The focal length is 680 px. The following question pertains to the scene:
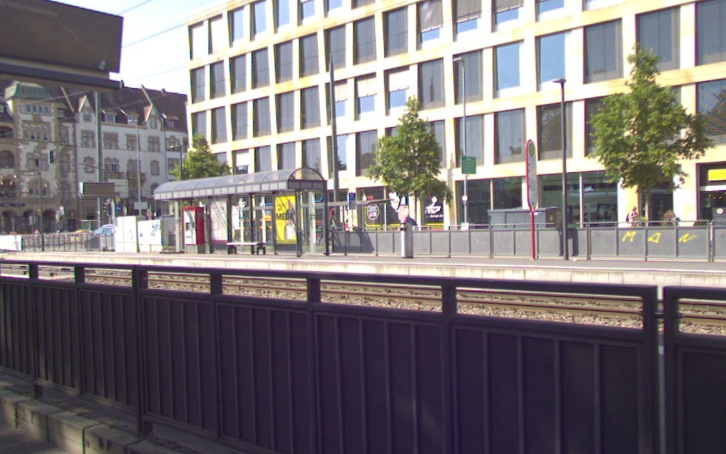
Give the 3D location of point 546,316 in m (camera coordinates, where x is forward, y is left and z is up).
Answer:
(11.13, -2.97, -1.40)

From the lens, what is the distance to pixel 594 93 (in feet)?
117

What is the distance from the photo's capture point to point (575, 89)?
119ft

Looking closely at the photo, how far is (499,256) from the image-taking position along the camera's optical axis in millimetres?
19296

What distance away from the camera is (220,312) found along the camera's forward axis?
868 cm

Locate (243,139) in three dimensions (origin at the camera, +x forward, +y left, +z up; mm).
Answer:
(55252, 9767, 6889)

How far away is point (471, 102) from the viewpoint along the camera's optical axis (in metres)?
40.9

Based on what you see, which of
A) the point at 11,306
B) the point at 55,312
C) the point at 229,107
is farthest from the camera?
the point at 229,107

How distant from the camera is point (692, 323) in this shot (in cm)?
977

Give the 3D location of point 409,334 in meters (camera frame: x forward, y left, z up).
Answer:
(6.56, -0.45, -1.01)

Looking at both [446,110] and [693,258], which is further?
[446,110]

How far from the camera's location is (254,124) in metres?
54.3

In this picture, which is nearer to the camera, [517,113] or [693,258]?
[693,258]

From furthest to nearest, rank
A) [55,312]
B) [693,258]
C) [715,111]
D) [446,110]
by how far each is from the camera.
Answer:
[446,110], [715,111], [693,258], [55,312]

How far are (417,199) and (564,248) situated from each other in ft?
59.1

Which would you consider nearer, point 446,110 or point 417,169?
point 417,169

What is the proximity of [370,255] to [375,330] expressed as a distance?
50.8 feet

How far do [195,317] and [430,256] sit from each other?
13.1 metres

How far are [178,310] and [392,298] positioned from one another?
627cm

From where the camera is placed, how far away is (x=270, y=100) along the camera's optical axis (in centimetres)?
5236

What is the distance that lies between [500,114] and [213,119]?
28103 millimetres

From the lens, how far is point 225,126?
5616 centimetres

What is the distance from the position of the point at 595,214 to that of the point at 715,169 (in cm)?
2266
